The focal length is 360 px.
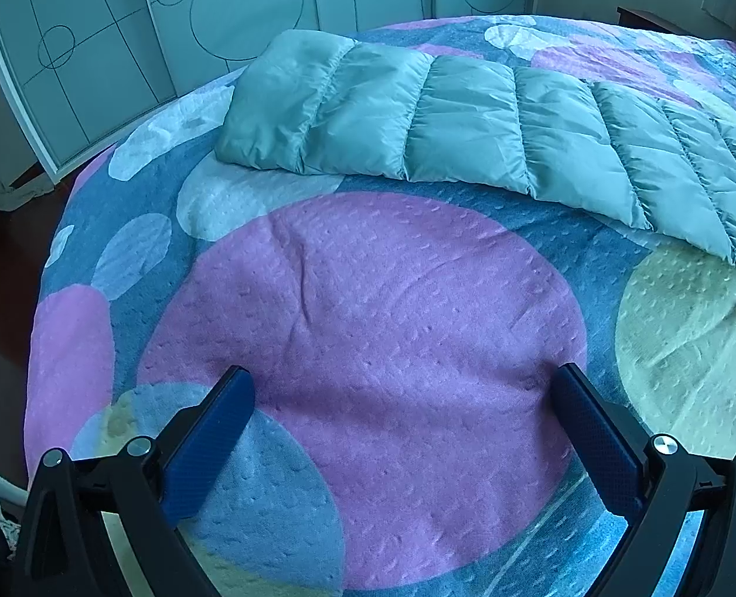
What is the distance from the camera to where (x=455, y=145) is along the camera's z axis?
138mm

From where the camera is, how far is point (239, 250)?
0.466 feet

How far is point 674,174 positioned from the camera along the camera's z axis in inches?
4.70

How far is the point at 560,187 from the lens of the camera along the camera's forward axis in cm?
11.9

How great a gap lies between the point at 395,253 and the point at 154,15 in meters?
1.623

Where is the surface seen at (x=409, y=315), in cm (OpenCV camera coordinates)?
(1.4, 0.5, 11.7)

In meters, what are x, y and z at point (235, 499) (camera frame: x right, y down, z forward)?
(-0.041, 0.060, 0.092)

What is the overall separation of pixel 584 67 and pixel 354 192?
9.13 inches

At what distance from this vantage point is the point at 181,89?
1.277 meters

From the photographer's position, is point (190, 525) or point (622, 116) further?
point (622, 116)

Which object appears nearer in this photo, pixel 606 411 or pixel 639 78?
pixel 606 411

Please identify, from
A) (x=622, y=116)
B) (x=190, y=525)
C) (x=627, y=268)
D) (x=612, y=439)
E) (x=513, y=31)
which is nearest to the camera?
(x=612, y=439)

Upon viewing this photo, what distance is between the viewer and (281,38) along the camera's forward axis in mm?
180

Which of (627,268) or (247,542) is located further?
(627,268)

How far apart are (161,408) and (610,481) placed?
0.445ft

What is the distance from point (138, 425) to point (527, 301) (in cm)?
14.3

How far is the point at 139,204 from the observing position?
0.564 ft

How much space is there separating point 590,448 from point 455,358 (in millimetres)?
49

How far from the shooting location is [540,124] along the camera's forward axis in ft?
0.477

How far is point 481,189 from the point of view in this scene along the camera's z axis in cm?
14.4

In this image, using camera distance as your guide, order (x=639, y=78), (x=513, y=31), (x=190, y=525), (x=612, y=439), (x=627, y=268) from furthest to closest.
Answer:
(x=513, y=31), (x=639, y=78), (x=627, y=268), (x=190, y=525), (x=612, y=439)

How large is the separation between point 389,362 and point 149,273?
114mm

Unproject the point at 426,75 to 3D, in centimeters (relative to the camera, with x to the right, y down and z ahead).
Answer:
(3.1, -12.9, 18.0)
